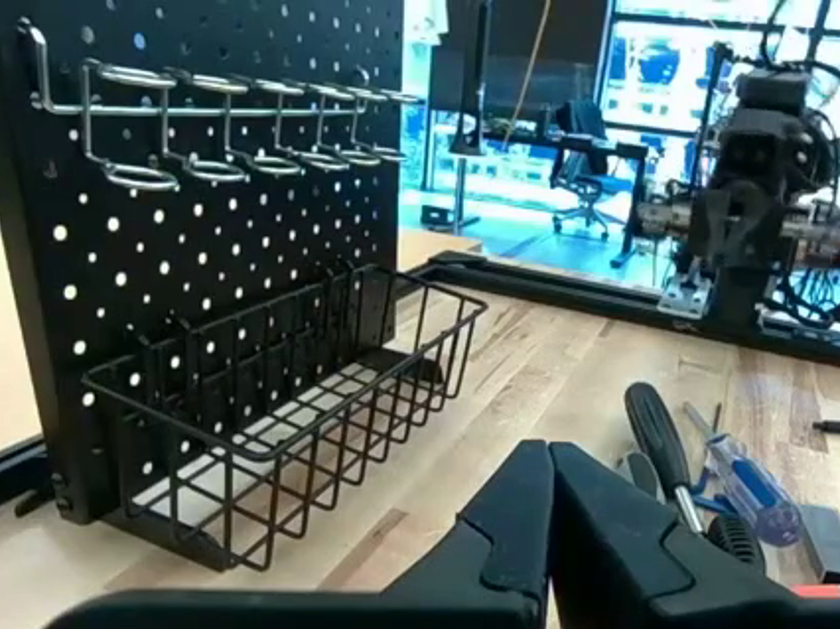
Input: how much left or right till im lined up with the screwdriver located at (756, 493)
A rough figure will do. Don't use digits.
Output: Right fourteen centimetres
Input: if the hand moves 10 centimetres straight ahead, does it still fall short of the screwdriver located at (756, 493)
Yes or no?
Output: Yes
Input: From the hand camera, give the screwdriver located at (756, 493)'s vertical offset from the gripper centerline. A rough figure will do. Don't use digits.
Output: Down fourteen centimetres
